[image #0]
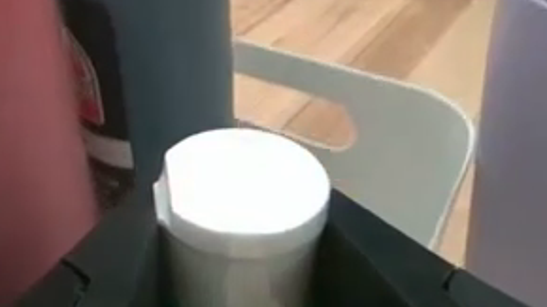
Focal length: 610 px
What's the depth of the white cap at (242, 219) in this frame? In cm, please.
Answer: 8.8cm
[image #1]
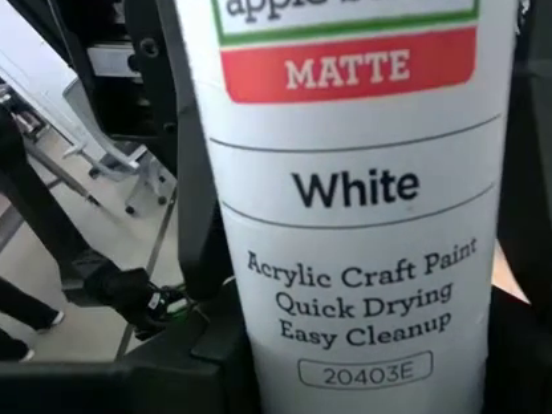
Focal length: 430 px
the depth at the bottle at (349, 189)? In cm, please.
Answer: 5.2cm
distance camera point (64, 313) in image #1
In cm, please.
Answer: 285.0cm
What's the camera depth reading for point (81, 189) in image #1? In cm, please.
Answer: 375.1cm
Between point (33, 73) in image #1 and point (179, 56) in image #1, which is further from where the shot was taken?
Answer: point (33, 73) in image #1
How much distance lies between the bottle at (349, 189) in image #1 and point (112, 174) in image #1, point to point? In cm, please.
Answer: 344.8cm
